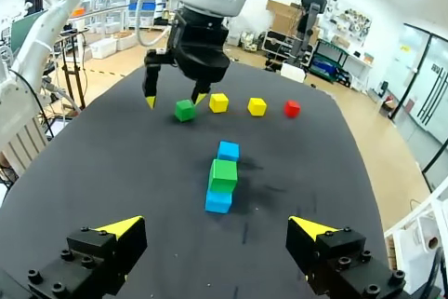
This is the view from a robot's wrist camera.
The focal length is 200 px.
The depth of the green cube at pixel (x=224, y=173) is 9 in.
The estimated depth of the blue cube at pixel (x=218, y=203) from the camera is 10 in.
